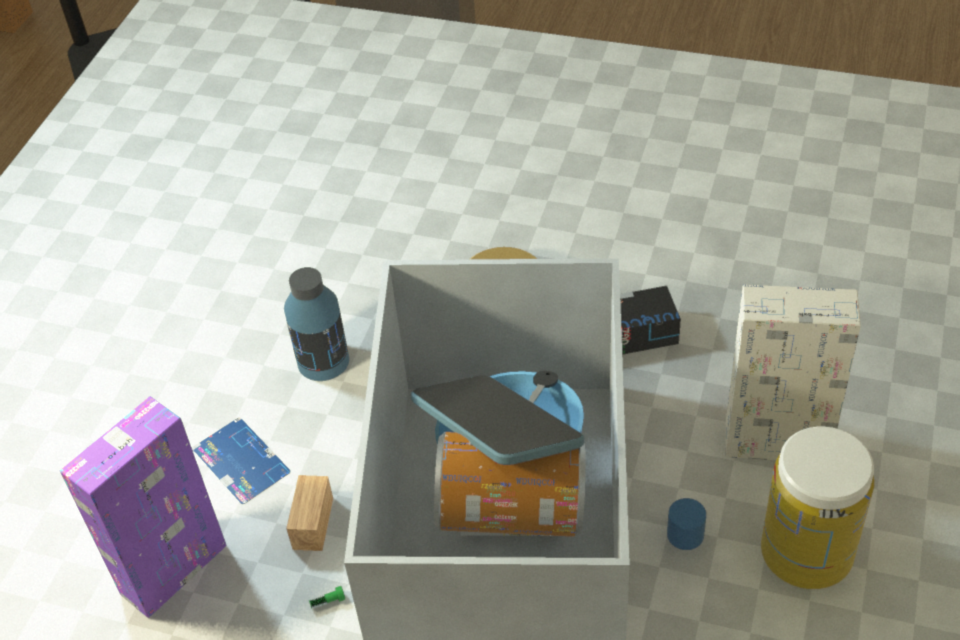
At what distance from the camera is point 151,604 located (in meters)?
1.114

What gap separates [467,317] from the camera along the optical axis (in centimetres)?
118.9

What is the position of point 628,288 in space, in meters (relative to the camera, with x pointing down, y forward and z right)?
(-0.031, 1.343, 0.148)

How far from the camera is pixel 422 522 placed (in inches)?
45.90

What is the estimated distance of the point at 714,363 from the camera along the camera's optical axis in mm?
1271

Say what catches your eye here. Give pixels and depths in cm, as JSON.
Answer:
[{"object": "card", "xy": [241, 460], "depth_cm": 122.5}, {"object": "key", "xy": [543, 383], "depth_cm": 112.3}]

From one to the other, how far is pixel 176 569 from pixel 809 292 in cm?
56.8

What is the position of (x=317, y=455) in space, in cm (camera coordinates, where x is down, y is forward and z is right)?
(12.4, 122.5, -14.8)

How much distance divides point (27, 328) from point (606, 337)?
1.932 feet

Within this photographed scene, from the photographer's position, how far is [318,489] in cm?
116.0

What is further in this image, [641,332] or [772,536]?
[641,332]

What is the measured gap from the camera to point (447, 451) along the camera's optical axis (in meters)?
0.991

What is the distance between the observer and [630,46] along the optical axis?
161.0cm

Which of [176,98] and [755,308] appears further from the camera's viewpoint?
[176,98]

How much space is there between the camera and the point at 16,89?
307.0cm

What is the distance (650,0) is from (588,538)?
7.363 ft

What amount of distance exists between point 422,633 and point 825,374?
1.271 ft

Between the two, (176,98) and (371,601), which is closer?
(371,601)
